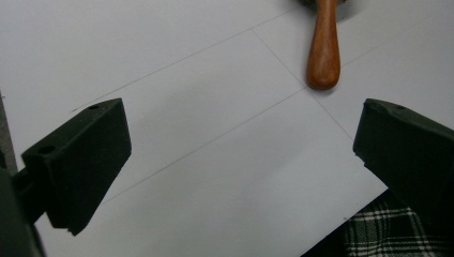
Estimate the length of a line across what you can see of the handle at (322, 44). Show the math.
Physical size ≈ 2.3 cm
Endpoints: (312, 44), (337, 44)
Apparent size = 337 - 312 = 25 px
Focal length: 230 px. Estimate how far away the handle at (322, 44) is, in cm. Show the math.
Distance from the camera = focal length * physical size / apparent size = 230 * 2.3 / 25 = 21.2 cm
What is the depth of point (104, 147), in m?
0.07
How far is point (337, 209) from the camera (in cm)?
17.2
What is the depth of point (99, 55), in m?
0.23
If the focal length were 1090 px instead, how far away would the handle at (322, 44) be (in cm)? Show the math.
Distance from the camera = focal length * physical size / apparent size = 1090 * 2.3 / 25 = 100.3 cm
